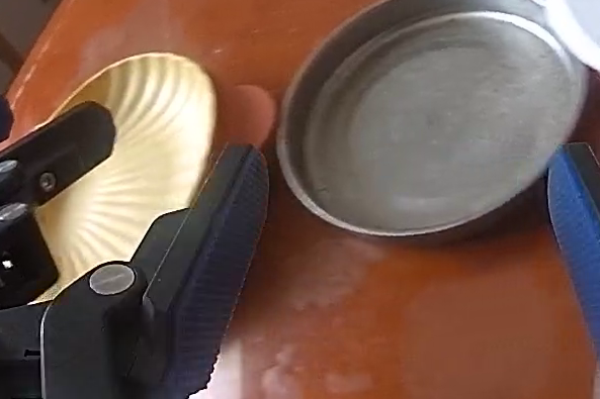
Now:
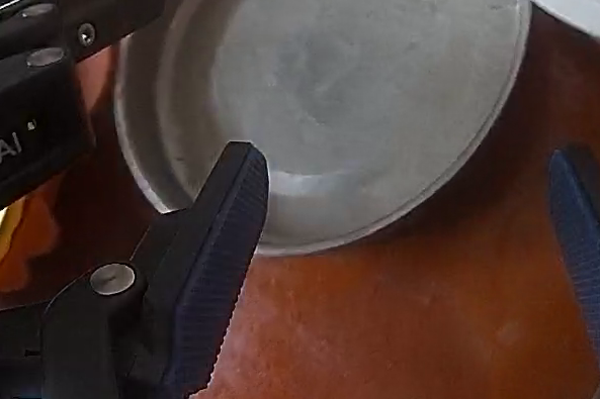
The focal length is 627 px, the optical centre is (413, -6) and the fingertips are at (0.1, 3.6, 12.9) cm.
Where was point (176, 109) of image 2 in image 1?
[320, 155]
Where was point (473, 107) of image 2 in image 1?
[543, 151]
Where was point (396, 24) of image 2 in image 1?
[490, 101]
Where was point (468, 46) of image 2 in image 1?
[542, 114]
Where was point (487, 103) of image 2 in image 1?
[553, 147]
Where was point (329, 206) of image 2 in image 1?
[440, 217]
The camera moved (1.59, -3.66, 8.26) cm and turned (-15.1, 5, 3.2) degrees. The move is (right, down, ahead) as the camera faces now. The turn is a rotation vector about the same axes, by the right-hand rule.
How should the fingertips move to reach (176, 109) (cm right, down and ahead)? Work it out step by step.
Same point in image 1: (320, 155)
Lens distortion: large, but it mostly cancels out here
Without the rotation = (320, 155) rotated by (15.1, -5, -3.2) degrees = (271, -6)
Disparity in y = -6 - 109 = -115 px
Pixels from centre = -6 - (-6) = 0 px
Depth = (focal length × move down - pixels from centre × move ahead) / disparity = (627 × (-3.66) - 0 × 8.26) / (-115) = (-2294.82 - 0) / (-115) = -2294.82 / (-115) = 20.0 cm
Right of the camera ≈ -8.0 cm
Down from the camera ≈ 3.9 cm
Offset = (right, down, depth) - fingertips = (-8.0, 3.9, 20.0) - (0.1, 3.6, 12.9) = (-8.1, 0.3, 7.1) cm
Between the fingers? no
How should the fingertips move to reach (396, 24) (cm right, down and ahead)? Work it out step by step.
Same point in image 1: (490, 101)
Lens distortion: small
Without the rotation = (490, 101) rotated by (15.1, -5, -3.2) degrees = (435, -68)
Disparity in y = -68 - 24 = -92 px
Pixels from centre = -68 - (-6) = -62 px
Depth = (focal length × move down - pixels from centre × move ahead) / disparity = (627 × (-3.66) - (-62) × 8.26) / (-92) = (-2294.82 - (-512.12)) / (-92) = -1782.7 / (-92) = 19.4 cm
Right of the camera = (x - centre x) × depth / focal length = (396 - 413) × 19.4 / 627 = -0.5 cm
Down from the camera = (y - centre y) × depth / focal length = (24 - (-6)) × 19.4 / 627 = 0.9 cm
Offset = (right, down, depth) - fingertips = (-0.5, 0.9, 19.4) - (0.1, 3.6, 12.9) = (-0.6, -2.7, 6.5) cm
Between the fingers? no
